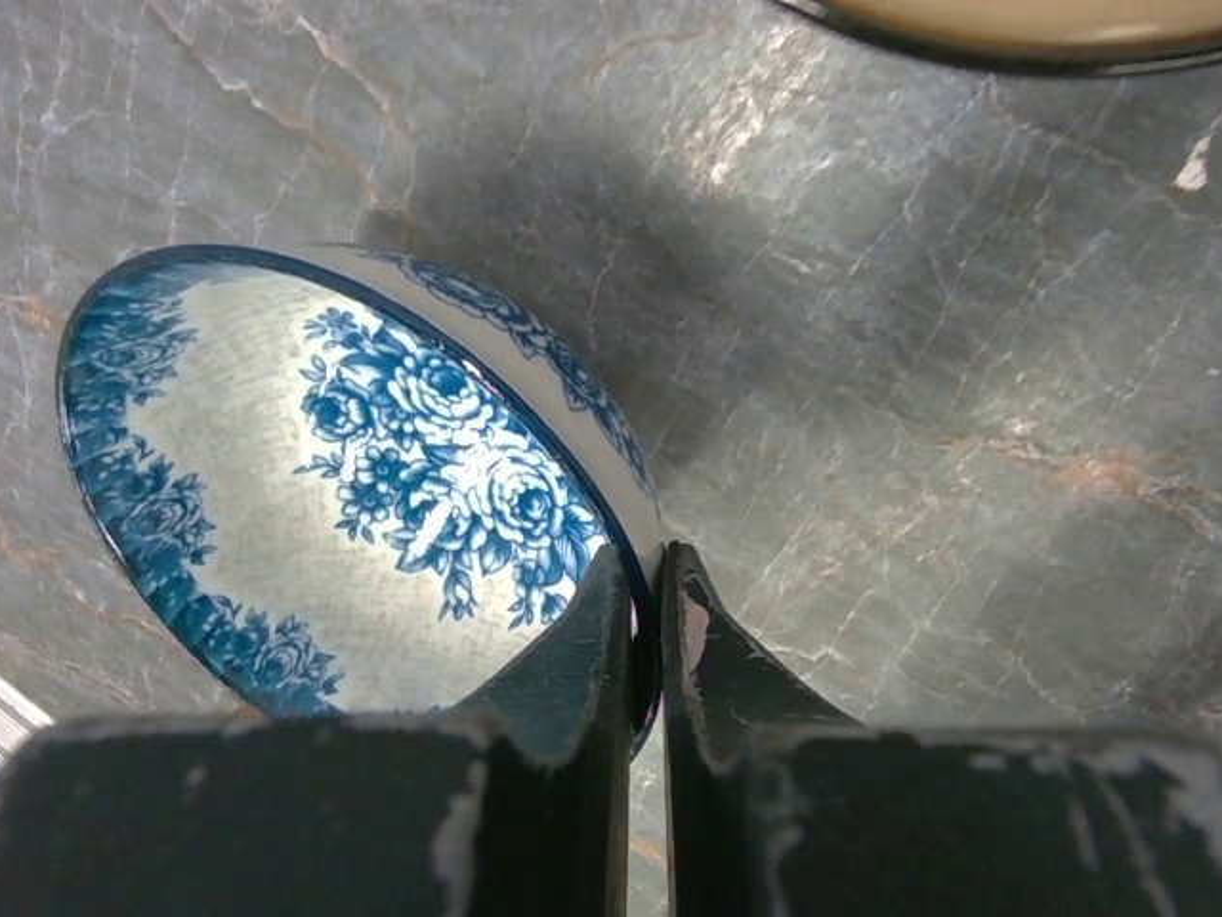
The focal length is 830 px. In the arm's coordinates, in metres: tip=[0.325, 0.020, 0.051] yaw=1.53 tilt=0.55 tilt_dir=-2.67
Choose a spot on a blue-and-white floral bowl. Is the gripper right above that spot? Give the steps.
Blue-and-white floral bowl: pixel (356, 459)
Spot straight below the gripper: (701, 473)
Offset right in the picture ≈ -0.070 m
Offset up in the picture ≈ 0.006 m
Picture right, in the arm's axes = (cos(yaw), sin(yaw)) = (cos(1.53), sin(1.53)) = (0.041, 0.999)
Picture up, in the arm's axes = (-sin(yaw), cos(yaw)) = (-0.999, 0.041)
Move = offset right × picture right + offset up × picture up = -0.070 × (0.041, 0.999) + 0.006 × (-0.999, 0.041) = (-0.009, -0.070) m
Goal = tip + move = (0.325, 0.020) + (-0.009, -0.070) = (0.316, -0.050) m
Distance to move = √((-0.009)² + (-0.070)²) = 0.071 m
Lined up (within 0.02 m)? 0.071 ≥ 0.02, so no
